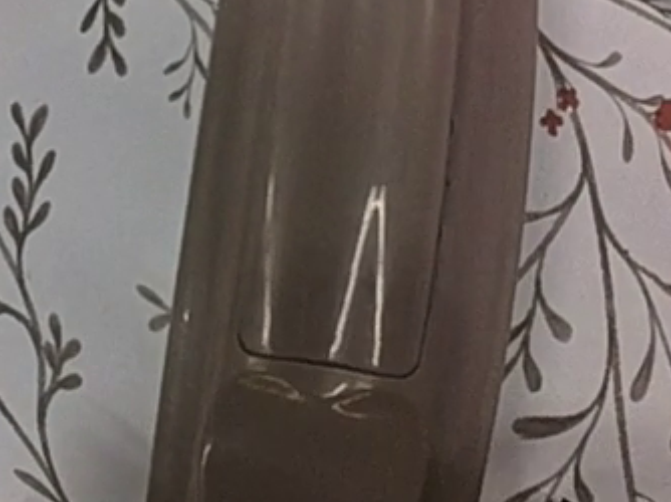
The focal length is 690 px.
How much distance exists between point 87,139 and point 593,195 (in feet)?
0.289

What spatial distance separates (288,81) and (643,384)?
0.247ft

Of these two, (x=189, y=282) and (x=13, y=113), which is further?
(x=13, y=113)

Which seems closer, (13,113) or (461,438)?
(461,438)

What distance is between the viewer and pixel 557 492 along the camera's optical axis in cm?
10.7

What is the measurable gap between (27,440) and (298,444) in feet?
0.194

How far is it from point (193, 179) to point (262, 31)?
0.024m

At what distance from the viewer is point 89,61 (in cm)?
11.6

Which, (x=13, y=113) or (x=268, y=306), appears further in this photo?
(x=13, y=113)

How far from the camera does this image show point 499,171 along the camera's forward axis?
8.7 cm

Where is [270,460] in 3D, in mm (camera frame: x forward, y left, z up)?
(88, 8, -28)

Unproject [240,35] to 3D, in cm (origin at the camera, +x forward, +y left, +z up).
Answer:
(9.3, 1.3, 3.1)

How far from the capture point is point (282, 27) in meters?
0.086

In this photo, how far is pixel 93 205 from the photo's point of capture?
11.5 cm

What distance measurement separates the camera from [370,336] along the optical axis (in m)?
0.087

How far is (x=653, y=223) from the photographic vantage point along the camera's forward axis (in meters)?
0.107

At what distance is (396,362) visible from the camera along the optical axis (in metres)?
0.087

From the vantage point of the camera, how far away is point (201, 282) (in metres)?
0.092

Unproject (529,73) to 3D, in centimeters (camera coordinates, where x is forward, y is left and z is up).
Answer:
(9.1, -2.7, 2.4)

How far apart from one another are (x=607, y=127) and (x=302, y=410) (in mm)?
68
